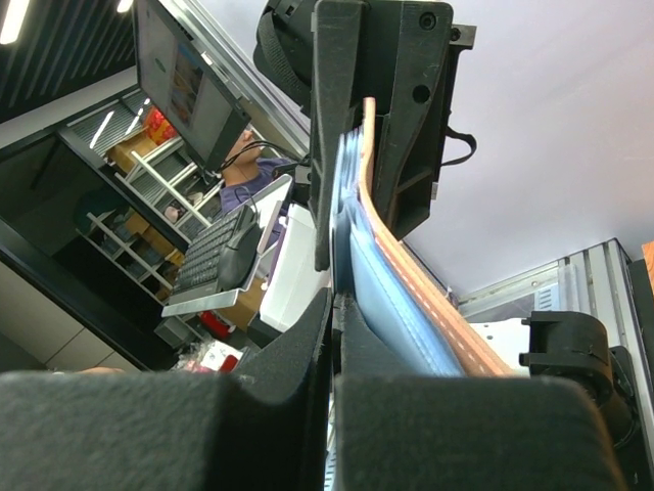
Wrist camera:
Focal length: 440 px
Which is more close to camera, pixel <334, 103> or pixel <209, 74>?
Pixel <334, 103>
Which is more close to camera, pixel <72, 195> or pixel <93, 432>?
Pixel <93, 432>
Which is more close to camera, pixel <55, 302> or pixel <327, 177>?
Pixel <327, 177>
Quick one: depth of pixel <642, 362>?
46.5 cm
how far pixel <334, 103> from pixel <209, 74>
40.9 cm
